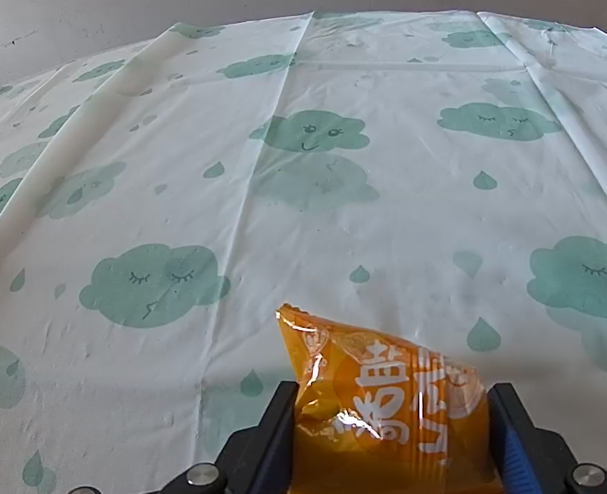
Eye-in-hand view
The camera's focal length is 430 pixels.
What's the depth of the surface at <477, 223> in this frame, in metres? 0.167
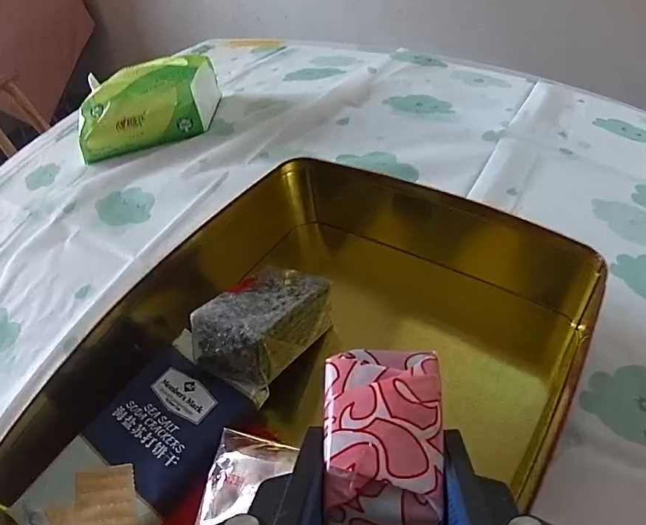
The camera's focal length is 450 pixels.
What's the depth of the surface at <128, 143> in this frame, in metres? 0.396
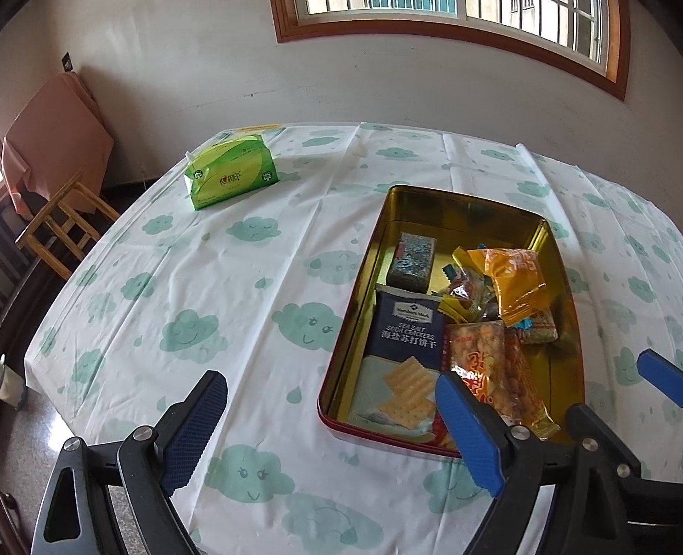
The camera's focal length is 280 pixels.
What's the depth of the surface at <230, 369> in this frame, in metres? 0.212
